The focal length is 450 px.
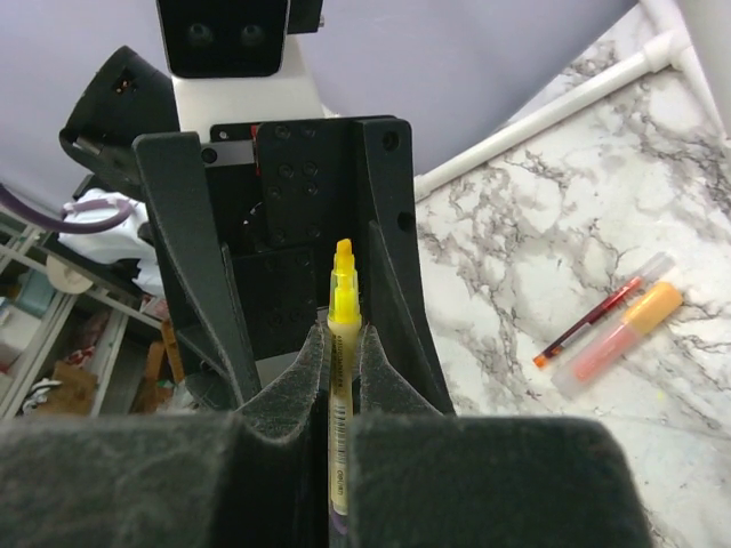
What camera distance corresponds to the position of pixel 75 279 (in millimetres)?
2141

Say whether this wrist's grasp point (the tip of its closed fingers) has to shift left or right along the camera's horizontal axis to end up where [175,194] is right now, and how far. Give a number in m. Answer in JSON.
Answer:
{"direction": "left", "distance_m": 0.058}

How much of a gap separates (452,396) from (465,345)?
57 mm

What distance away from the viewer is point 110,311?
2557 mm

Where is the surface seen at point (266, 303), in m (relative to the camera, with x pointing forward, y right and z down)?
(0.189, -0.043, 0.011)

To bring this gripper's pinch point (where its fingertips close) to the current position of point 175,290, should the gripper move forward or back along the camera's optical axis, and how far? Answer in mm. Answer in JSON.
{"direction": "forward", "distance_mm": 22}

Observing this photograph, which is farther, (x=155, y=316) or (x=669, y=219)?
(x=155, y=316)

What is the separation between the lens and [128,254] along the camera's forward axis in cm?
43.3

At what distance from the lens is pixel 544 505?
1.18 inches

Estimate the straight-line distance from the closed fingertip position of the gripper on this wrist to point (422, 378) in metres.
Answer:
0.028

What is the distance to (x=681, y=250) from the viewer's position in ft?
1.206

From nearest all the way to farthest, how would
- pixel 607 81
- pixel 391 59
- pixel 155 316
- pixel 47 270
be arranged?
pixel 607 81 < pixel 391 59 < pixel 47 270 < pixel 155 316

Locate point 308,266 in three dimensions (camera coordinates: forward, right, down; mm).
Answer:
(191, -26, -5)

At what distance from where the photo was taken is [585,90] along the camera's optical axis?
50.8 centimetres

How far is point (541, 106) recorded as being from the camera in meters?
0.588

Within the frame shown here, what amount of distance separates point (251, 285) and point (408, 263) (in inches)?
2.59

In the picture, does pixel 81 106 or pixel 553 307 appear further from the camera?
pixel 553 307

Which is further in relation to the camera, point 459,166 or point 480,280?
point 459,166

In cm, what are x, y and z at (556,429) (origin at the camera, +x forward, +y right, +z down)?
(3.3, 1.4, 1.1)

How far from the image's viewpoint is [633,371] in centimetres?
34.7

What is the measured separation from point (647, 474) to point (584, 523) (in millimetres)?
352

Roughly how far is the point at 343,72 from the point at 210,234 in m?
0.517

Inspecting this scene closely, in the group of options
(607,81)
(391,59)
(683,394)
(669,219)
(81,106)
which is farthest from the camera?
(391,59)

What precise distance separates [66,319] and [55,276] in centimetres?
31.0

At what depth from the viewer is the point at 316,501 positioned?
2.51 inches

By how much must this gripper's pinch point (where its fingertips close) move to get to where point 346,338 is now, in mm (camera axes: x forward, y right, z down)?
(-20, -1, -2)

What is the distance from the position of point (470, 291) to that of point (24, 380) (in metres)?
2.178
